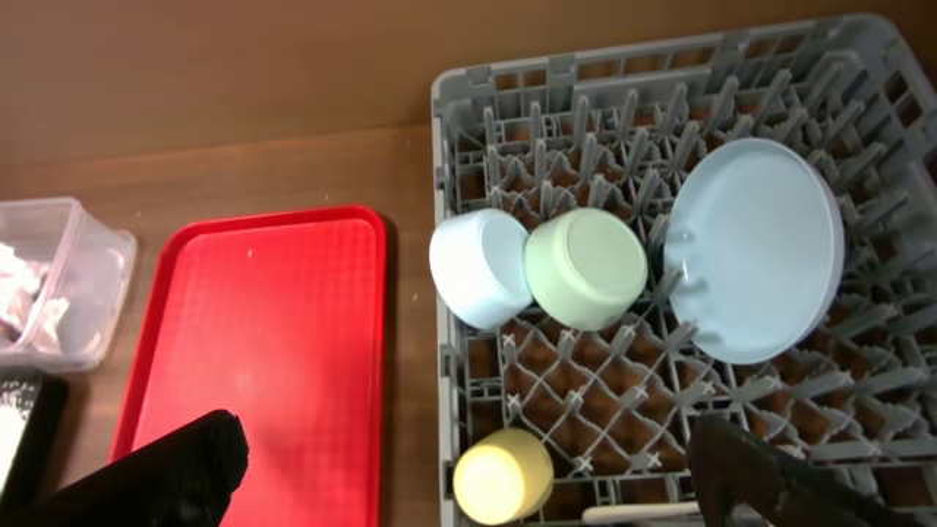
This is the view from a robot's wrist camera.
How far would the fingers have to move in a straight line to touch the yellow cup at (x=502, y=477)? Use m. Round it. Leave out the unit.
0.29
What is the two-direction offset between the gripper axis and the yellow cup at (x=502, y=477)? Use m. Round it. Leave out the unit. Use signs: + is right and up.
0.03, -0.22
